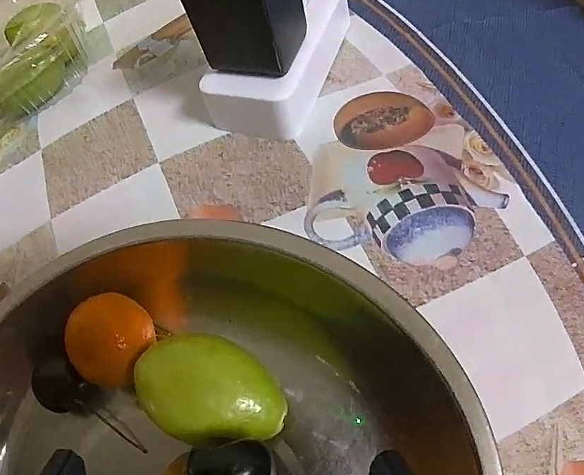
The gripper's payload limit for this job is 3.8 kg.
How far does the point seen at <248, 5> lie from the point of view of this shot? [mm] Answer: 157
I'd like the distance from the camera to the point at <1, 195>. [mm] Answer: 225
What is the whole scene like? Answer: A shiny metal bowl with fruit in it fills the lower part of the view. Behind it, a black object with a white base and a clear container of green items rest on a checkered tablecloth printed with food and a teapot-like design. Blue fabric shows at the upper right.
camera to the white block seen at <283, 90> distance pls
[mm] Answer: 193
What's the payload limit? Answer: 3.8 kg
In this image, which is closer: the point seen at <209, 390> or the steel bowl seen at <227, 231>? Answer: point seen at <209, 390>
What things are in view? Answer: Metal bowl, orange fruit, green fruit, dark round object, black-and-white object, clear container, patterned tablecloth
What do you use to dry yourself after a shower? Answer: A towel
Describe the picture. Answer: A metal bowl holding an orange fruit and a green fruit sits on a checkered, printed tablecloth.
